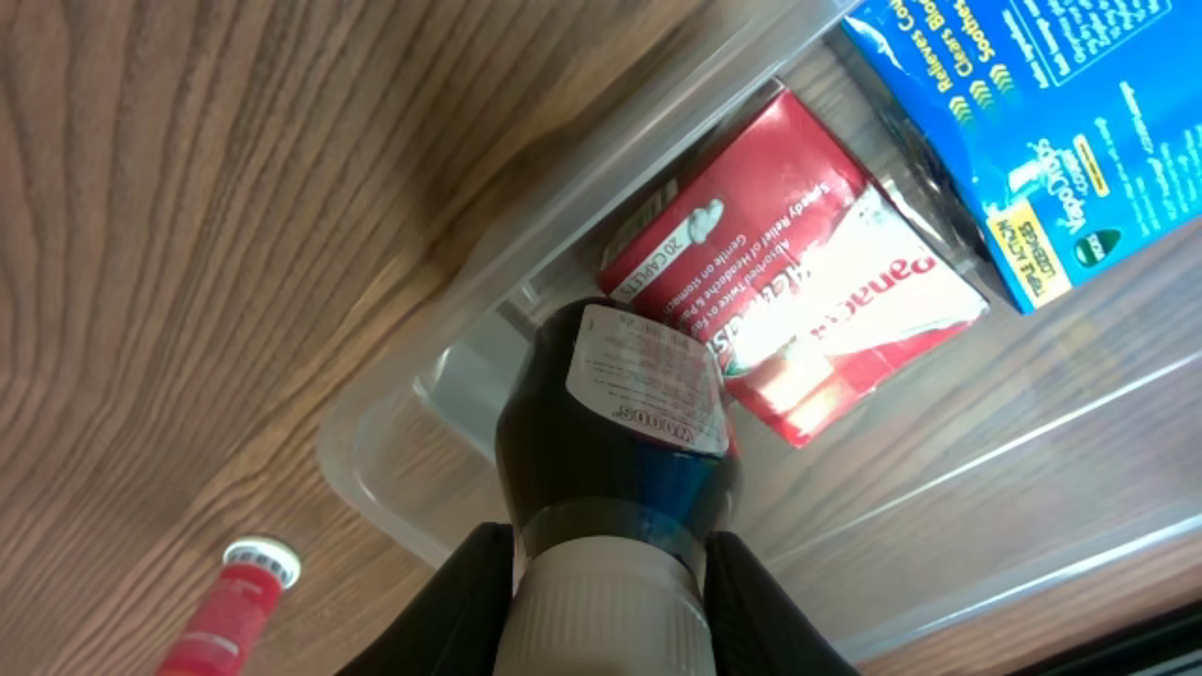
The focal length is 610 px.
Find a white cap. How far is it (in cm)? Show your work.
Pixel: (607, 616)
Edges: (513, 606), (701, 606)
Span in the image = 701 − 513 = 188 px
Actual span ≈ 2.4 cm
Depth = focal length × actual span / span in the image = 610 × 2.4 / 188 = 7.8 cm
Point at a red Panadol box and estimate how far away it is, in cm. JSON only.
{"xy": [778, 263], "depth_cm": 16.4}
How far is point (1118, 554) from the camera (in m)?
0.27
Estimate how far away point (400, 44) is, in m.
0.17
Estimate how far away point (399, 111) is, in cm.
17.9
